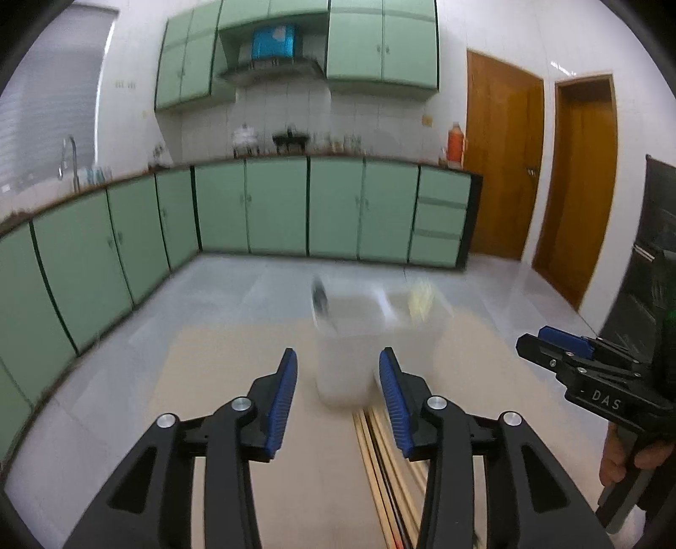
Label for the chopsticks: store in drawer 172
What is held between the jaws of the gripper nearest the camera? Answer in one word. Nothing
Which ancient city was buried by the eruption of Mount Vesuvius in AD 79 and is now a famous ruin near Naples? The city was Pompeii.
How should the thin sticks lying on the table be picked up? Close the jaws gently around the middle of one stick so that it stays level and doesn't roll away.
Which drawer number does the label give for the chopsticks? The label says the chopsticks go in drawer 172.
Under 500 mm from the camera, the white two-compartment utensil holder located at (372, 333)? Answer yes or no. Yes.
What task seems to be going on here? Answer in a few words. Putting utensils into a holder
